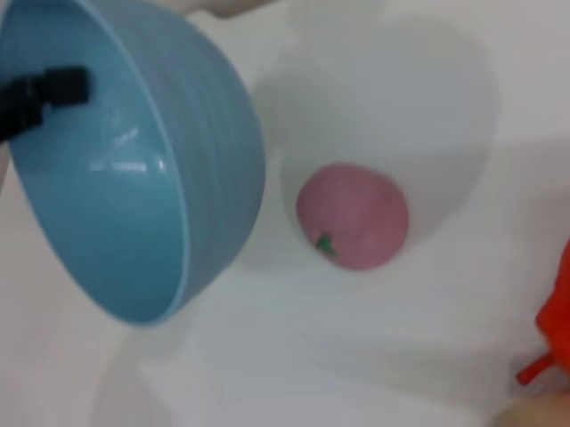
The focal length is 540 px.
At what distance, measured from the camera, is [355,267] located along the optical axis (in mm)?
303

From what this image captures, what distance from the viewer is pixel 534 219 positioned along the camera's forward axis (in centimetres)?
26.4

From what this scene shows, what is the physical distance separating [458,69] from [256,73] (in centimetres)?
17.8

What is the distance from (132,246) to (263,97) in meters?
0.16

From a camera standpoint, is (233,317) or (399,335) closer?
(399,335)

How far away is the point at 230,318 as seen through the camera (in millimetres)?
387

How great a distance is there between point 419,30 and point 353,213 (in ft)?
0.45

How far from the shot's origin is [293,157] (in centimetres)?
38.5

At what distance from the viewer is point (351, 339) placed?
12.41 inches

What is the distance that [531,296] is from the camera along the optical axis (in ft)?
0.84

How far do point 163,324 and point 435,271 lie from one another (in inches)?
9.40

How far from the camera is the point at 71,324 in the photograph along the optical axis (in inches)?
20.97

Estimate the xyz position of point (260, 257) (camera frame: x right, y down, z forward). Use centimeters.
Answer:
(-2.2, 3.0, 38.1)

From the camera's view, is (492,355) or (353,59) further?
(353,59)

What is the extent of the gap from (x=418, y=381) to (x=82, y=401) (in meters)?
0.34

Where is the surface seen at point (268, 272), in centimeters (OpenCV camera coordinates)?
(-1.6, 4.0, 37.2)

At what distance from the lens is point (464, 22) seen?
0.32 metres

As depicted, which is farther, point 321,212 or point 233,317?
point 233,317

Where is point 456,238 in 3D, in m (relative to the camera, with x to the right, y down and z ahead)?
(0.088, 0.013, 0.288)

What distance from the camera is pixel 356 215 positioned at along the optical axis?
285 mm
